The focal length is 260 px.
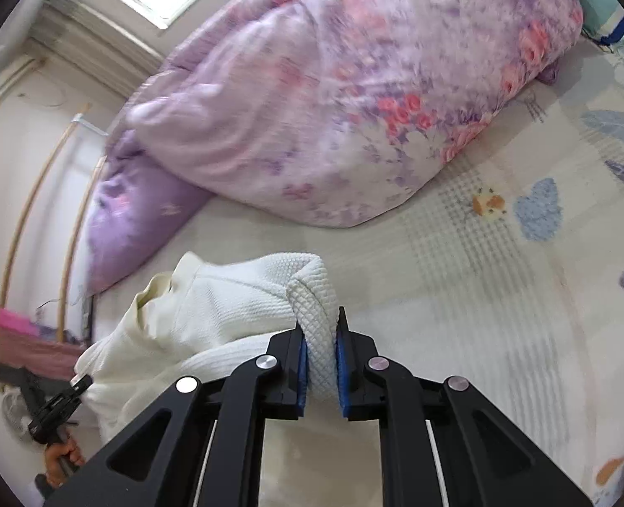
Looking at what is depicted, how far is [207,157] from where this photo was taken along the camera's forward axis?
0.330 meters

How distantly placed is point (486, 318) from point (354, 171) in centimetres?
19.0

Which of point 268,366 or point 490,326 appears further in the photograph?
point 490,326

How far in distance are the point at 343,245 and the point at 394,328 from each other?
11.2 cm

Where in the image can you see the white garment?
[235,307]

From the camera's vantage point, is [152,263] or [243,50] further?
[152,263]

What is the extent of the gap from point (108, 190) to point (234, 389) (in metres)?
1.044

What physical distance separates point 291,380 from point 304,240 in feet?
0.870

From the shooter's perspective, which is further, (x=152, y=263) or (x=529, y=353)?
(x=152, y=263)

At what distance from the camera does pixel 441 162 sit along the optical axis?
222mm

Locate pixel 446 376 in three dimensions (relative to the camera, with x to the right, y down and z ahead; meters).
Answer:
(0.127, 0.117, 0.201)

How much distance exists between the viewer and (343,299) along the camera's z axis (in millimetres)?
283

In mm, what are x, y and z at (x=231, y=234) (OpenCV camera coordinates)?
(-133, -32, 414)

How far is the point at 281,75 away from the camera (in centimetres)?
27.0

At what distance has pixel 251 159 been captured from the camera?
30.6 cm

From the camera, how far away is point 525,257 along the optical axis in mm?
190

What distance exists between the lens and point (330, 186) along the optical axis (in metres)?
0.264

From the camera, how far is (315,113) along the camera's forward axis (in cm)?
25.2
